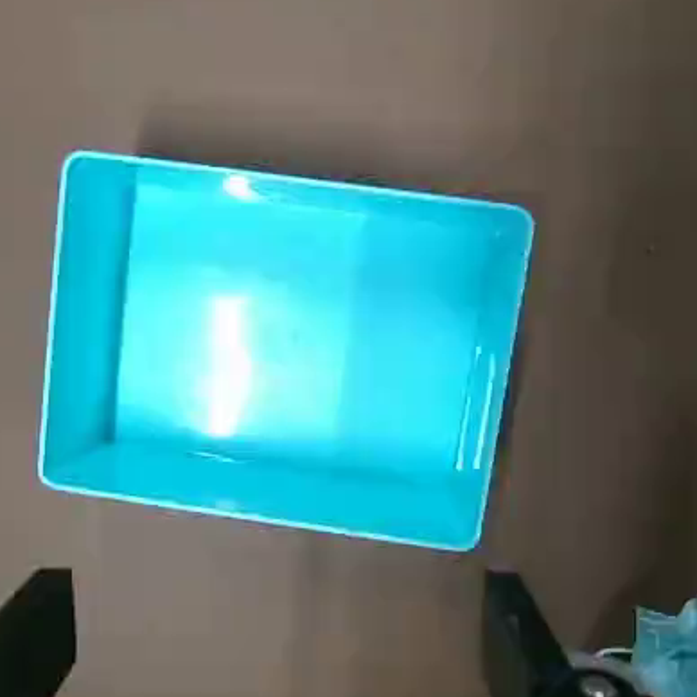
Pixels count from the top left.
Is the gripper pointing at the blue box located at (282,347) tightly enough, meaning within 0.05m? (Y/N)
Y

Looking at this photo, what's the depth of the blue box? Report lengths in m.
roughly 0.584m

